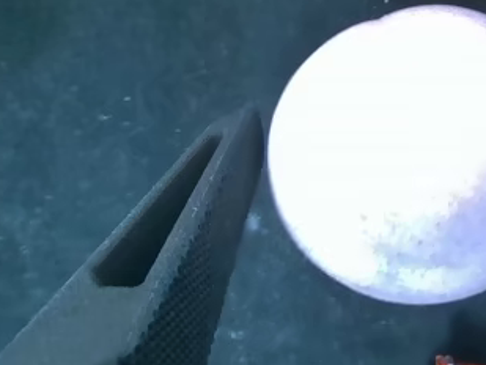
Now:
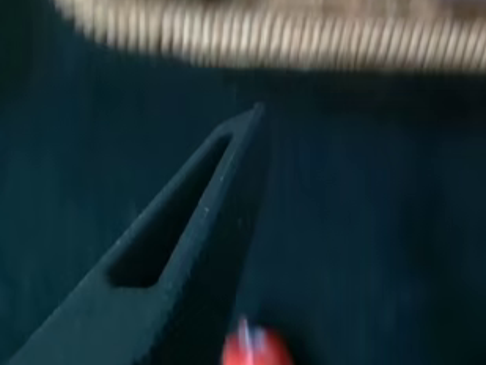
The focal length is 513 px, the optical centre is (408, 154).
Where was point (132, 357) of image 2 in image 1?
on the gripper
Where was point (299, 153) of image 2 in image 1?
out of view
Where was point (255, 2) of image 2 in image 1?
out of view
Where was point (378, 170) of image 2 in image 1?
out of view
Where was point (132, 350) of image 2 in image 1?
on the gripper
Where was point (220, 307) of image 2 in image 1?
on the gripper
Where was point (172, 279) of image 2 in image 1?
on the gripper
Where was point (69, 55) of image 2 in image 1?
out of view
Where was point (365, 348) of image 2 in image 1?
out of view
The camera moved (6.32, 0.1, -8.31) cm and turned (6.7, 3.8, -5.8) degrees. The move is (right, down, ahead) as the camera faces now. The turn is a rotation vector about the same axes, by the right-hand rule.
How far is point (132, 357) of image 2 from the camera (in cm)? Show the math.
Match in image 1: it moves with the camera, so can't triangulate
Depth ≈ 7.2 cm
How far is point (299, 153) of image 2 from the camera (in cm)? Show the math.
Match in image 1: out of view, so can't triangulate
Depth ≈ 21.8 cm
